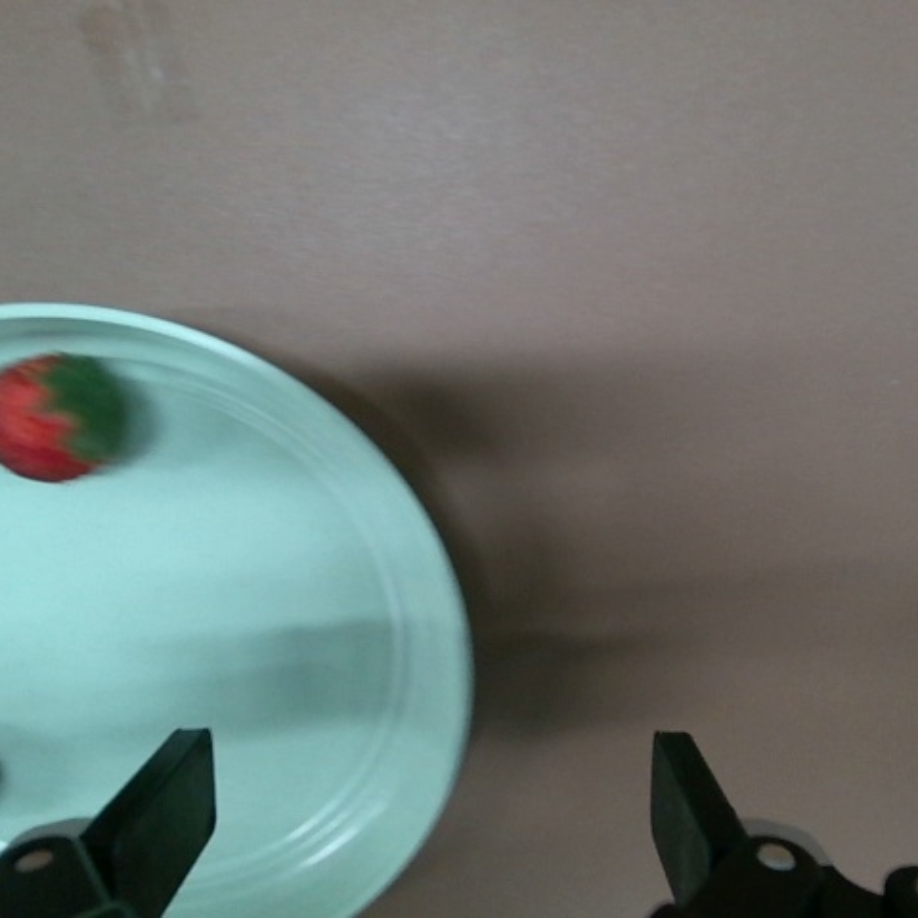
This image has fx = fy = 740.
For the fingers to line up with the mint-green plate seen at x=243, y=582, the hand should shift 57 mm to the left.
The TCP, moving up or down in the tool frame to center on the small red strawberry seen at x=52, y=406, needs to go 76 mm up.
In the eye-in-hand camera, the up/down gap between the gripper's aim and the mint-green plate is 25 mm up.
